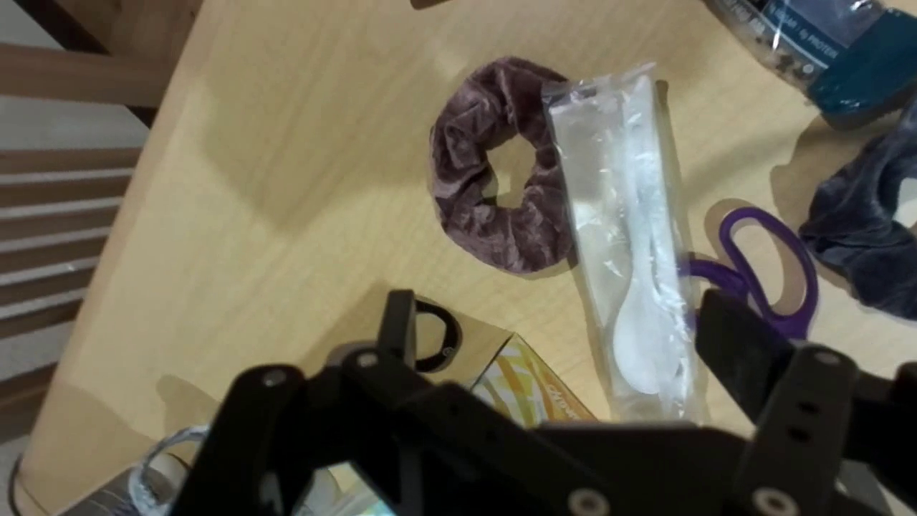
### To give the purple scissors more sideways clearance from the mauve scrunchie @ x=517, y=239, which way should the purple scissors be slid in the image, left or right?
right

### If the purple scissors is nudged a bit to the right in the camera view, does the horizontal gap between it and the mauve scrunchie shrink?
no

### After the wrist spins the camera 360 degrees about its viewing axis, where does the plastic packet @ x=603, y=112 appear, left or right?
right

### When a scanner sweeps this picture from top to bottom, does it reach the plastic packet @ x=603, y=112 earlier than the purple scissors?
yes

